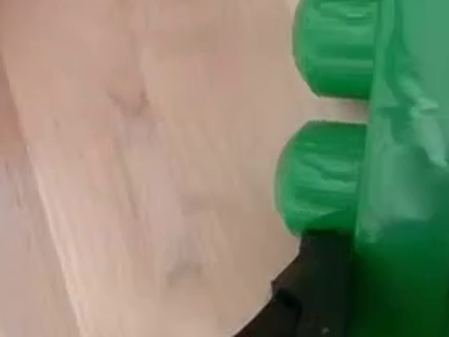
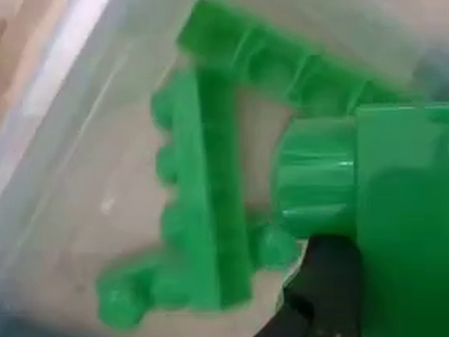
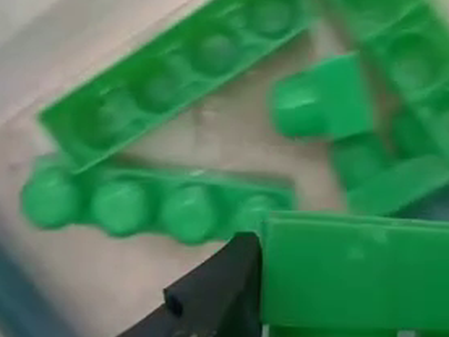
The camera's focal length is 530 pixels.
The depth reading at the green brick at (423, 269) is 9.2 cm.
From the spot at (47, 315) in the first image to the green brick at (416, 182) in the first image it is 10.9 cm.
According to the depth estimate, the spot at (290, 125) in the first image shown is 11.7 cm from the camera.
